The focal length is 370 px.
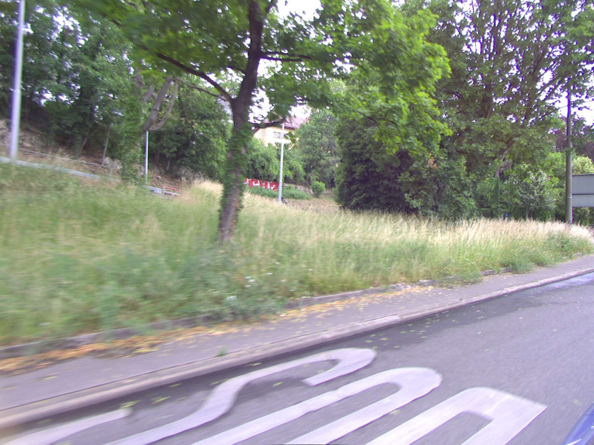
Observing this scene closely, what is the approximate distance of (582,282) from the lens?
31.3 ft

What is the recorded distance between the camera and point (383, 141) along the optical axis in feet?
44.1

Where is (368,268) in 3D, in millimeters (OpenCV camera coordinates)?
(1537, 943, 7833)

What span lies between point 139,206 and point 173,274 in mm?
9287

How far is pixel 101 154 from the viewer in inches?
1498

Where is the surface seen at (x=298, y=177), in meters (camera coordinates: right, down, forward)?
(0.37, -7.69, 65.84)

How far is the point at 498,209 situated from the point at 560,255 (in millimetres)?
47419

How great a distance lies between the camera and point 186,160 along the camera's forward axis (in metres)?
44.0

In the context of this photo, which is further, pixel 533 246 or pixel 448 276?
pixel 533 246

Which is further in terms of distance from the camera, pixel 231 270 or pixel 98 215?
pixel 98 215

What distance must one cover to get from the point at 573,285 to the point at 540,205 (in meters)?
46.1

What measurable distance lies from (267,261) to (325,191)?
62.1 metres

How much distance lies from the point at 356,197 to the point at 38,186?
20.1 meters

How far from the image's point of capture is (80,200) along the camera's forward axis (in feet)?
45.2

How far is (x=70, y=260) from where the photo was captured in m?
5.18

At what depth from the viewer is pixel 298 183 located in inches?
2594

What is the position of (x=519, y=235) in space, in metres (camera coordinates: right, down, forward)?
(7.57, 0.43, 12.26)

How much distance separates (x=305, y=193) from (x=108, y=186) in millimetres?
45241

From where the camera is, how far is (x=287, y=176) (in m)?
63.1

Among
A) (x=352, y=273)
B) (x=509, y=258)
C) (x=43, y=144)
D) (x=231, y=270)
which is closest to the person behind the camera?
(x=231, y=270)

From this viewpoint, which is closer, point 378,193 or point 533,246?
point 533,246

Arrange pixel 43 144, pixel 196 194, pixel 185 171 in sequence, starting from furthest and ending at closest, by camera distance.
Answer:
1. pixel 185 171
2. pixel 43 144
3. pixel 196 194

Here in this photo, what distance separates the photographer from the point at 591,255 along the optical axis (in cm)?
1628
